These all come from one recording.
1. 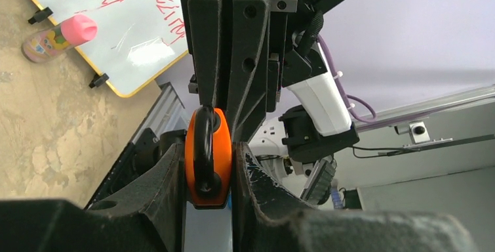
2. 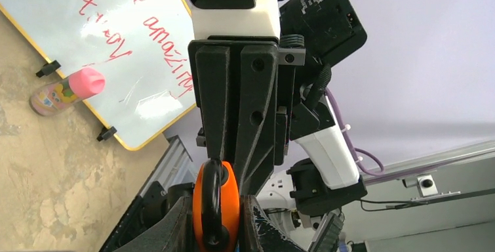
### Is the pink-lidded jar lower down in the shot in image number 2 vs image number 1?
yes

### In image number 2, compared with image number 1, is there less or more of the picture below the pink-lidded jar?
less

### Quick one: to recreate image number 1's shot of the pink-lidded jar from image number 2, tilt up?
no

